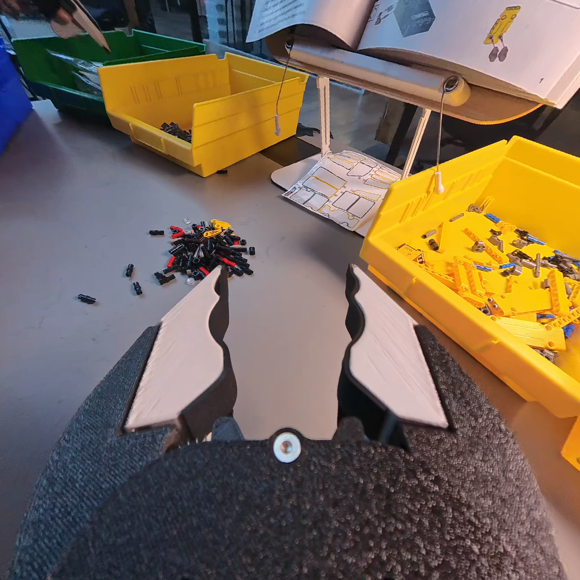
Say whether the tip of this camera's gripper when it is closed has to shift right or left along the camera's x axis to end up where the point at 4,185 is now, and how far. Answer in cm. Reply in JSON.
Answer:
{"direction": "left", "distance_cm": 39.8}

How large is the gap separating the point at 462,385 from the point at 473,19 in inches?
10.70

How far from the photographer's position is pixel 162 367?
7.3 cm

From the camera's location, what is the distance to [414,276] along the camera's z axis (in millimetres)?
224

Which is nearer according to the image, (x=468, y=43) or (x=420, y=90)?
(x=468, y=43)

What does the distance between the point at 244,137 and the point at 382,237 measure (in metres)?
0.309

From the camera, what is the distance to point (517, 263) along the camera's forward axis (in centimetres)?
30.7

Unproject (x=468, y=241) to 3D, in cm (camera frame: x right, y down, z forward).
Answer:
(24.8, -6.7, 33.8)

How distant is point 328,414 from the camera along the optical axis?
0.191 meters

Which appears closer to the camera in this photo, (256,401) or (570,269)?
(256,401)

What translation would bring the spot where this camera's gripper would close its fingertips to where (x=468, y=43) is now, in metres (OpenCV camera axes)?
(0.136, -0.174, 0.033)

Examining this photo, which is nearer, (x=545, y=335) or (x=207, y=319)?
(x=207, y=319)

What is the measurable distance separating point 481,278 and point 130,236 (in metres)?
0.420

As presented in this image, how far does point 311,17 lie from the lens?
0.238 meters

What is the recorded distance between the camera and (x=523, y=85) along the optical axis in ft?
0.583

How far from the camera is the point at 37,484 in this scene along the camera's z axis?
14.6cm

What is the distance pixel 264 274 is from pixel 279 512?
0.799 feet

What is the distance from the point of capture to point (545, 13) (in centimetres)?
16.7

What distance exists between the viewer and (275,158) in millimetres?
460

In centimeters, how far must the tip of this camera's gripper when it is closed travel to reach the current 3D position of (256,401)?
11.4

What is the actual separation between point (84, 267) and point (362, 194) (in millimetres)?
372

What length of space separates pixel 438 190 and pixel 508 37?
11.2 cm

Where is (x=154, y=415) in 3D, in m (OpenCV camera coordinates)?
(-0.034, 0.032, 0.061)

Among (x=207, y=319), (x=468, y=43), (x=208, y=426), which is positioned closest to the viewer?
(x=208, y=426)

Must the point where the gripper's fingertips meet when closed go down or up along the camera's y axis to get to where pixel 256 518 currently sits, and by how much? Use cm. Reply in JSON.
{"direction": "down", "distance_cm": 5.4}

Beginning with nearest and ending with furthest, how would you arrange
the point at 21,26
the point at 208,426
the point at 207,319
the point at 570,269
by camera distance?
the point at 208,426 < the point at 207,319 < the point at 570,269 < the point at 21,26

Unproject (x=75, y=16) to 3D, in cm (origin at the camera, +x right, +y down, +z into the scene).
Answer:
(-35.7, -45.4, 40.4)
